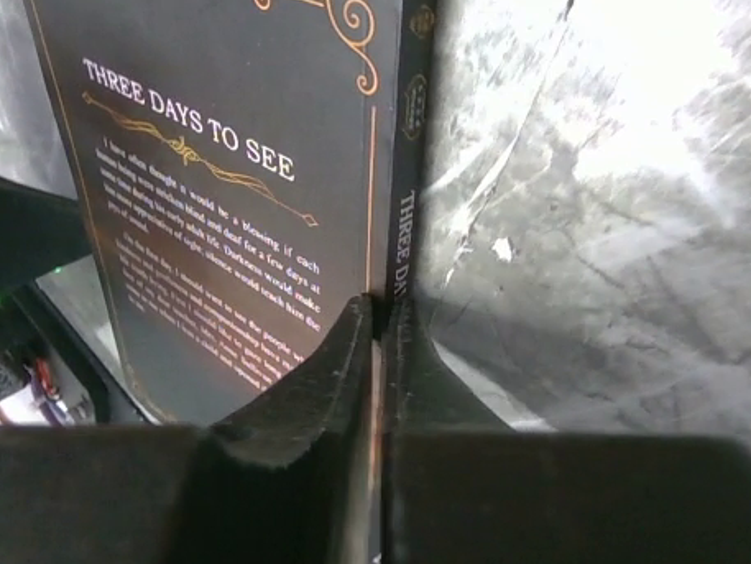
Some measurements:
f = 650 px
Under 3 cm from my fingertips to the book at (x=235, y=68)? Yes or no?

no

